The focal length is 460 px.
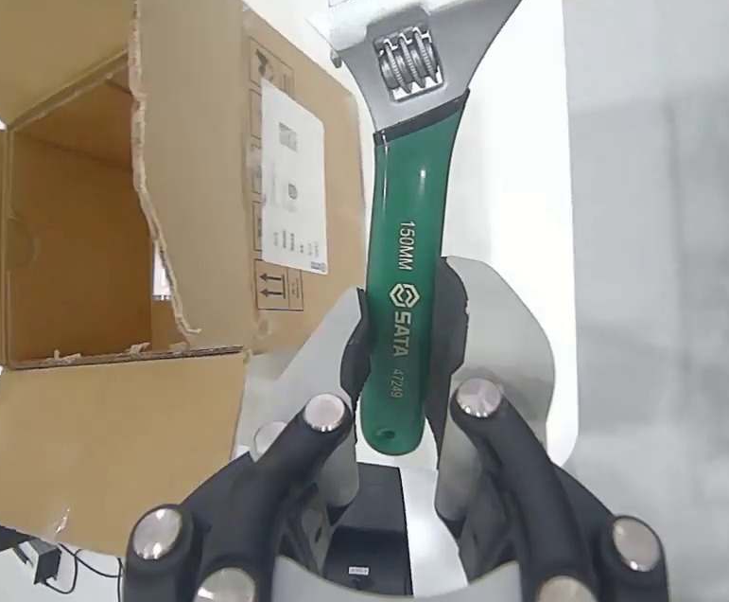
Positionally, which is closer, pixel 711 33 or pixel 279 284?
pixel 279 284

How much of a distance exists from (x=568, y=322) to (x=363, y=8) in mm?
298

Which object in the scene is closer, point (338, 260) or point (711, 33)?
point (338, 260)

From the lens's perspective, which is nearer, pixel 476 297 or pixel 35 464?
pixel 476 297

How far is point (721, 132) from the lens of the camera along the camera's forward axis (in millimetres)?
757

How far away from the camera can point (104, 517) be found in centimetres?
27.7

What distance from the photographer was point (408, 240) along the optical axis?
115mm

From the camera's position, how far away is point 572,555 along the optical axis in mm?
61

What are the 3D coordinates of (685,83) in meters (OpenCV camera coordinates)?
(0.608, -0.417, 0.788)

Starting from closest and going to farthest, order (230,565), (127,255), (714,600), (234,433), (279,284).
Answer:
(230,565) → (234,433) → (279,284) → (127,255) → (714,600)

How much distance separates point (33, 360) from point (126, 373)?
186mm

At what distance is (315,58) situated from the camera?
0.472m

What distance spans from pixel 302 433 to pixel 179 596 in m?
0.029

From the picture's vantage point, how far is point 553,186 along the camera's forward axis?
34.8 centimetres

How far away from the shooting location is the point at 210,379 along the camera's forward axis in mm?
289

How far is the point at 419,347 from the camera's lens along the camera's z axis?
12.4cm

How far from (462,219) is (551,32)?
170 mm

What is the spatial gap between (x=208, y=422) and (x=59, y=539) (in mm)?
123

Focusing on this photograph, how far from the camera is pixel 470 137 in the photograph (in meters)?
0.386

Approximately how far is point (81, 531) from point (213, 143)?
24.1 cm

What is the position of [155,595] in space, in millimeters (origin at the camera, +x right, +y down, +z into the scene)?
(-29, 41, 64)

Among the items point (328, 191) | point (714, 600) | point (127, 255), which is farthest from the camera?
point (714, 600)

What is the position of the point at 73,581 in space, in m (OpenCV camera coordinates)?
(-1.036, 0.991, 1.636)
